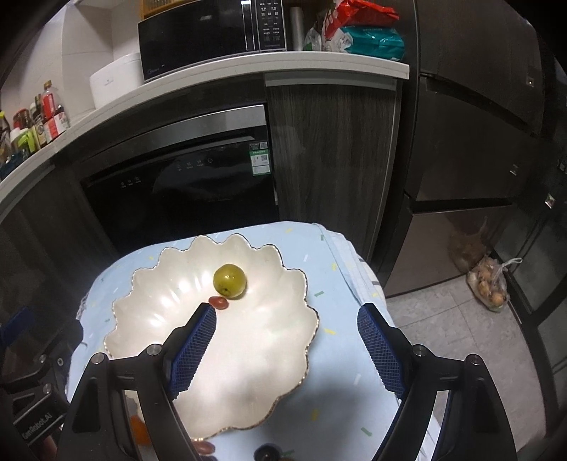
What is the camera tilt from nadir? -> 49 degrees
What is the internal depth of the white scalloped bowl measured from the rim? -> 0.059 metres
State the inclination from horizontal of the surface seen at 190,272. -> 44 degrees
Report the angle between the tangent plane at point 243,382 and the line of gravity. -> 77 degrees
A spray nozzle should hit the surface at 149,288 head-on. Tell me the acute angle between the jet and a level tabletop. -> 35 degrees
